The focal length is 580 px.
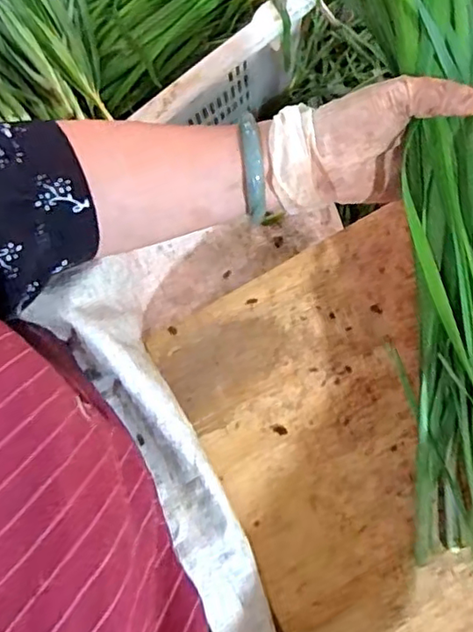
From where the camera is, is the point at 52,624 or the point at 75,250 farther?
the point at 75,250

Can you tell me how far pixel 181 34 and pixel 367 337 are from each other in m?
0.431

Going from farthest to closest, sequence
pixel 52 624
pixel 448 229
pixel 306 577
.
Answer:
pixel 306 577, pixel 448 229, pixel 52 624

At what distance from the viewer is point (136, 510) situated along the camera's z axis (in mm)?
296

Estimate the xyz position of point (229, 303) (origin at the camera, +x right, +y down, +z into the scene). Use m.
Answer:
(-0.002, -0.014, 0.401)

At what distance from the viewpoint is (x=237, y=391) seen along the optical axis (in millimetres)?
398

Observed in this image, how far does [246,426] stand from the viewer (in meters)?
0.395

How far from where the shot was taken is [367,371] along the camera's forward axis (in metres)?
0.390

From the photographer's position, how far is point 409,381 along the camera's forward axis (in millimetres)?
388

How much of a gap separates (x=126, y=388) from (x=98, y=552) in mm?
122

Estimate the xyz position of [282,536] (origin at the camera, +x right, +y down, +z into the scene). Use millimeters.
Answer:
(31, 124, 389)

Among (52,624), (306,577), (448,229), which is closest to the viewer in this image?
(52,624)

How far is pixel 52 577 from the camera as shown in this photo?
0.237m

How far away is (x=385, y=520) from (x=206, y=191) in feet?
0.746

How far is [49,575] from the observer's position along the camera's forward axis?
0.238 meters

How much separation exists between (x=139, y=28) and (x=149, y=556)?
536 mm

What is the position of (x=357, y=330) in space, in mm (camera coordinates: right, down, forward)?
(82, 5, 391)

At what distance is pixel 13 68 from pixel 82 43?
0.085 metres

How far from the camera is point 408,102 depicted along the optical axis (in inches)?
12.02

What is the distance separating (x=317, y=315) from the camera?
0.395 m

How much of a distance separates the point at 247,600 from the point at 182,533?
52 millimetres
